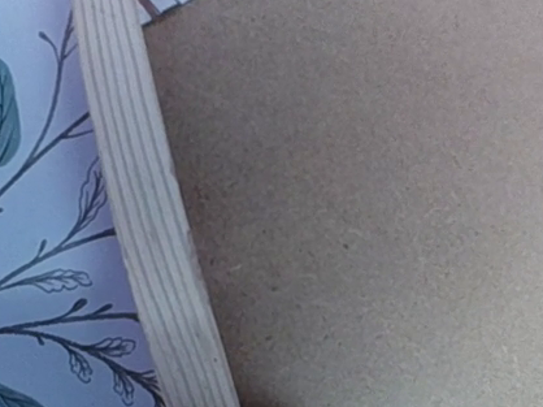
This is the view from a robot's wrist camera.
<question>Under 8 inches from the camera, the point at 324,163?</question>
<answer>Yes</answer>
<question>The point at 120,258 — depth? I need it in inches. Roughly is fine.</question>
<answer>4 inches</answer>
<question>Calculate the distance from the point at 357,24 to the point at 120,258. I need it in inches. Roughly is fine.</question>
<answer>3 inches</answer>
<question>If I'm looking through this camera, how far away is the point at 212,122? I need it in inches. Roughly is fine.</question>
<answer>4 inches</answer>
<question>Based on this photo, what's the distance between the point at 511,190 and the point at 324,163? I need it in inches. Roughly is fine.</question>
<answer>2 inches</answer>
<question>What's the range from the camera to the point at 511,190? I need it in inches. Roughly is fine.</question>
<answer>4 inches</answer>
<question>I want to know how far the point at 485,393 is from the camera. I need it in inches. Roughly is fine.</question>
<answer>4 inches</answer>
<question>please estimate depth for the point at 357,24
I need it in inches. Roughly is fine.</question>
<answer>4 inches</answer>
